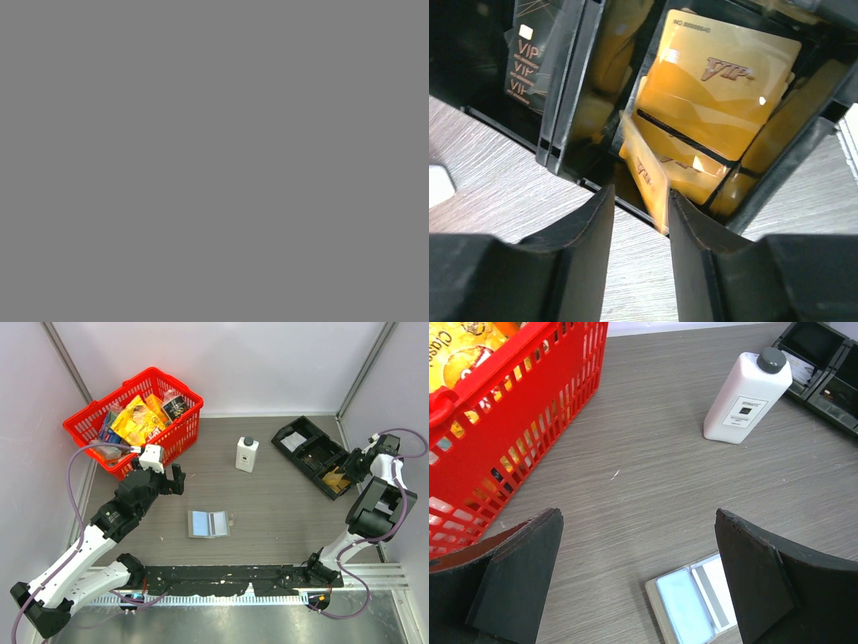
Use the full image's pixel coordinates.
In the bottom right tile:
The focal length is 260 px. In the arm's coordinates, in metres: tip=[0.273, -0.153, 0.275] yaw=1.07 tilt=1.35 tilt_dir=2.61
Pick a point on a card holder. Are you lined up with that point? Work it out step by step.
Card holder: pixel (665, 612)
Where the gripper would land if it went straight down: (616, 577)
Gap right in the picture ~ 0.062 m
Gap up in the picture ~ -0.047 m
Picture right, in the arm's axes = (cos(yaw), sin(yaw)) = (cos(1.07), sin(1.07)) = (0.480, 0.877)
Picture up, in the arm's axes = (-sin(yaw), cos(yaw)) = (-0.877, 0.480)
Move = gap right * picture right + gap up * picture up = 0.062 * (0.480, 0.877) + (-0.047) * (-0.877, 0.480) = (0.071, 0.032) m
New position = tip + move = (0.273, -0.153) + (0.071, 0.032) = (0.344, -0.121) m
Distance to move = sqrt(0.071**2 + 0.032**2) = 0.078 m
Lined up (within 0.02 m)? 0.078 >= 0.02, so no
